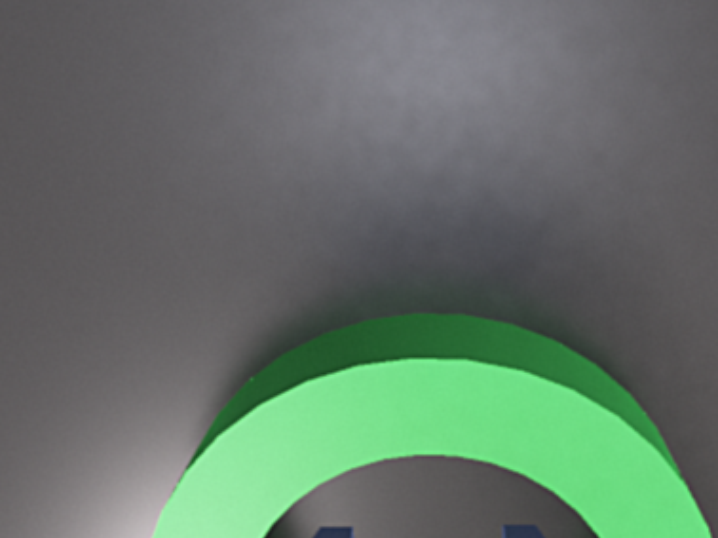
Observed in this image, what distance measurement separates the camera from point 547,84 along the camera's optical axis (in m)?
0.166

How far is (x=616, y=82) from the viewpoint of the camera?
164 millimetres

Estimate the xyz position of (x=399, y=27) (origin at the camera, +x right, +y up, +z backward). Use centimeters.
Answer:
(0.8, 4.5, -16.5)

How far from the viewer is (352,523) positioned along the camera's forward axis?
0.197 metres

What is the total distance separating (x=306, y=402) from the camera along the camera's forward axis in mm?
163

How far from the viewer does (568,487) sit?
6.43 inches

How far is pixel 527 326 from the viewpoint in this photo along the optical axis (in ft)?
0.591

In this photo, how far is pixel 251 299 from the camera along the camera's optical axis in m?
0.184

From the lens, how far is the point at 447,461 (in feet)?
0.625

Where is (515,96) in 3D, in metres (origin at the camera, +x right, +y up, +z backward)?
(0.030, 0.033, -0.167)

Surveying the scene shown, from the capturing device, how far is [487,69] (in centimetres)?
16.6

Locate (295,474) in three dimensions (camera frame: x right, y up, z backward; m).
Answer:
(-0.012, -0.038, -0.167)
